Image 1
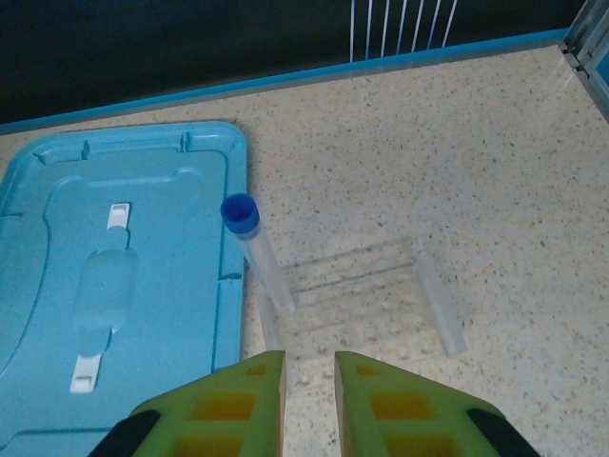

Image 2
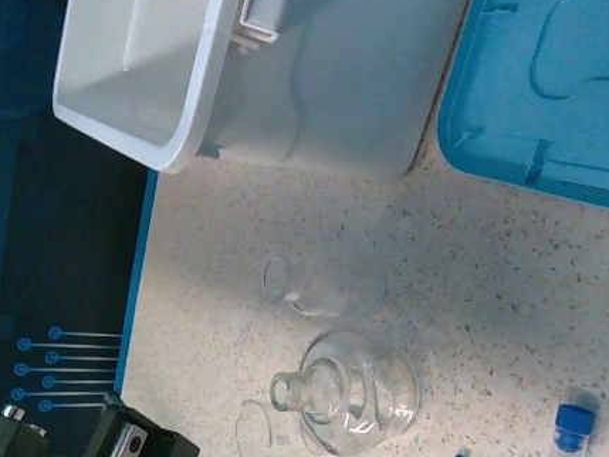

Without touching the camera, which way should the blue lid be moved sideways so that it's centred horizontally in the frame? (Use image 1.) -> Right.
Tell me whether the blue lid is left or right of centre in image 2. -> Right.
